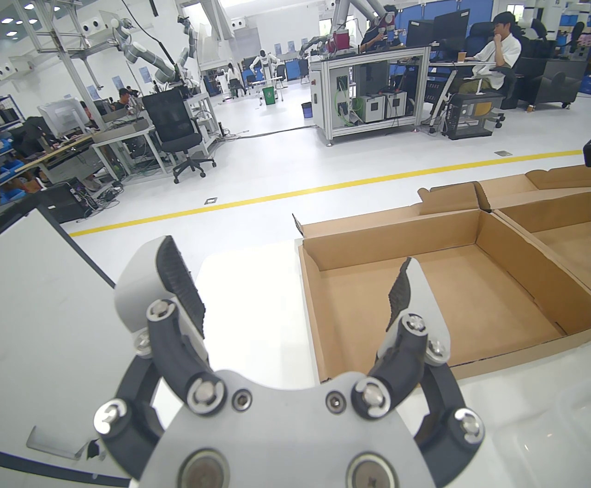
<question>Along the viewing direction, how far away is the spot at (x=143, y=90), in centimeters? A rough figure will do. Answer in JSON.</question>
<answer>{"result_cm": 340}</answer>
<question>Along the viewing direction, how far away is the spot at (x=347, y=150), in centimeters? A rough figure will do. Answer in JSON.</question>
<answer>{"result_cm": 262}</answer>
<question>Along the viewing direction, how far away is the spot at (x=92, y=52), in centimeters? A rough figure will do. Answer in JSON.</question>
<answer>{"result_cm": 303}</answer>
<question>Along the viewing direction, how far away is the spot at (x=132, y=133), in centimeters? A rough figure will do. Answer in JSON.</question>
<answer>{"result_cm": 280}</answer>
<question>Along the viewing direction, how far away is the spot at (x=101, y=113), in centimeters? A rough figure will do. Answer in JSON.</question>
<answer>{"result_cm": 332}</answer>
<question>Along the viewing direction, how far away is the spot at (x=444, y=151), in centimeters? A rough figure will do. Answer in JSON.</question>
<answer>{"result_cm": 224}</answer>
